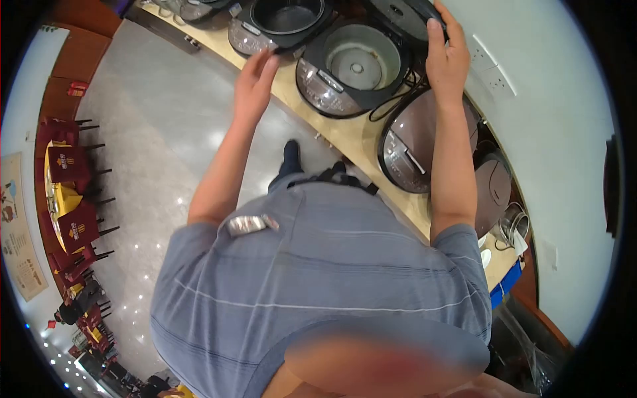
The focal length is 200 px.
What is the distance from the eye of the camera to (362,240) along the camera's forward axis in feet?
0.82

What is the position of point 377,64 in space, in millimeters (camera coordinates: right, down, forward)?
(207, -366, 502)

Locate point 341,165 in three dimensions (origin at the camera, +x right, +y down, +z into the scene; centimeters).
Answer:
(22.8, -14.7, 137.6)

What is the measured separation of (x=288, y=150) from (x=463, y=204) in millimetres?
1184

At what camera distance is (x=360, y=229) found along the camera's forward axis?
0.27 m

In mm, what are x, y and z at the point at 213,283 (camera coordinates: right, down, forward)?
(-101, 103, 184)

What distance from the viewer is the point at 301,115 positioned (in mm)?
598

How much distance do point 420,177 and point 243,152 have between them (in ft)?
1.30

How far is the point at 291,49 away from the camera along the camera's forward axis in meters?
0.44

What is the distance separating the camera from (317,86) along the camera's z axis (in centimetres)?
41.4

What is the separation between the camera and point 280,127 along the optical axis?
4.512ft

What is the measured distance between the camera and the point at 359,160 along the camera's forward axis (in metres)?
0.61

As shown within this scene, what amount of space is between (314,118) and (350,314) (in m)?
0.55

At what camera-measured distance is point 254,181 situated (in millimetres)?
1384

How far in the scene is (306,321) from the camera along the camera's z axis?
156 millimetres

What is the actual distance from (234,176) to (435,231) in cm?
40.8

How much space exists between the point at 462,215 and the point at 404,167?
0.601 feet
